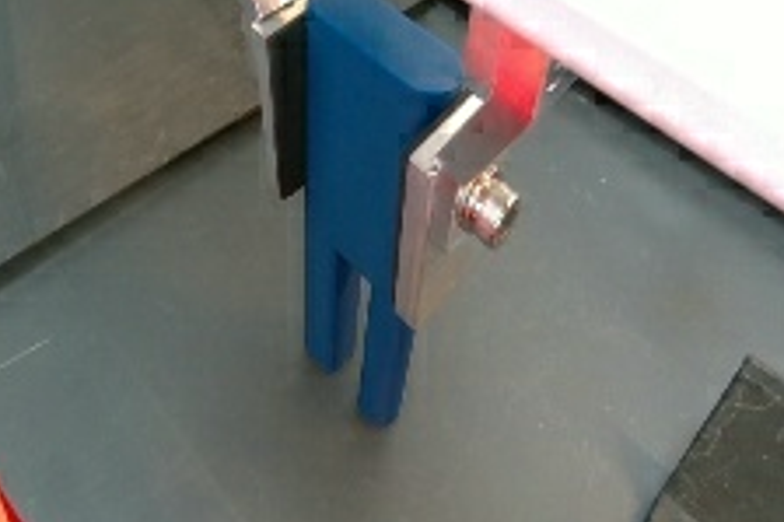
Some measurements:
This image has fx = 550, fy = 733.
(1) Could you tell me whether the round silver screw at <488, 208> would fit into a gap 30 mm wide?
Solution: yes
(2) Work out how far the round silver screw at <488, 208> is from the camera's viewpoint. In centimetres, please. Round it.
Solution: Maybe 11 cm.
